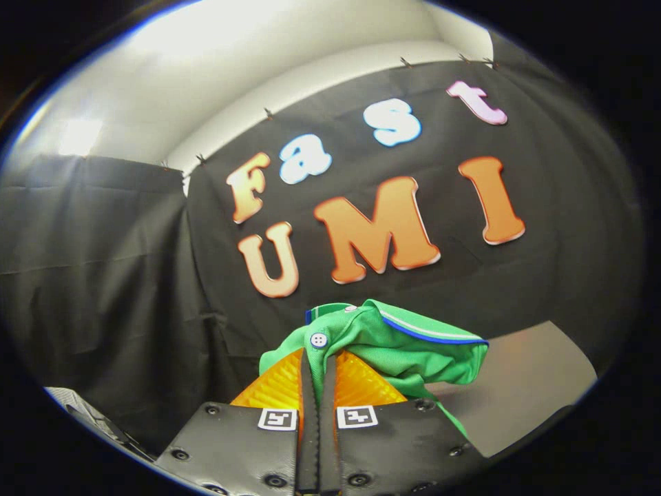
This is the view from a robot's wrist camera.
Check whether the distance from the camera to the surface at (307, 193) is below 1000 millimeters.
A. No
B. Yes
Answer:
B
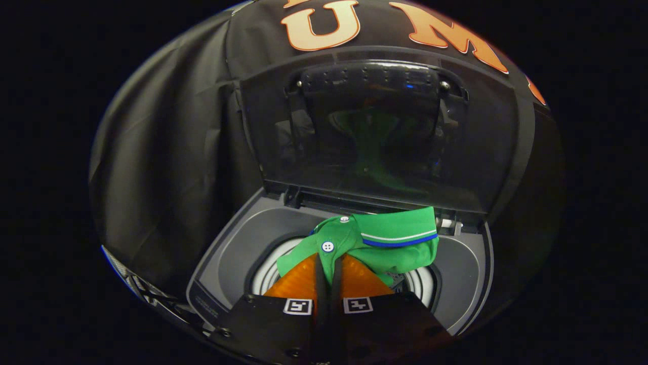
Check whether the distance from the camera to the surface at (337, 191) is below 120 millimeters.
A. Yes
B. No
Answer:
B
